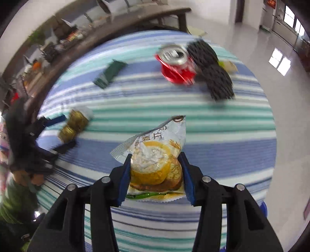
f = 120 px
I'm wondering how far the spot at pixel (134, 52) is from the striped tablecloth at (222, 136).
Options: 305mm | 169mm
Answer:
305mm
Depth estimate for the spot at pixel (125, 71), please.
Options: 252mm | 388mm | 598mm
Answer:
252mm
Quick one: depth of the striped tablecloth at (222, 136)?
Options: 511mm | 88mm | 159mm | 285mm
Answer:
159mm
Taking 170mm as the threshold, is the spot at pixel (162, 39) beyond it from the camera?
Options: Yes | No
Answer:
Yes
depth of the spot at pixel (219, 122)
Options: 292mm | 505mm | 168mm | 97mm
Answer:
168mm
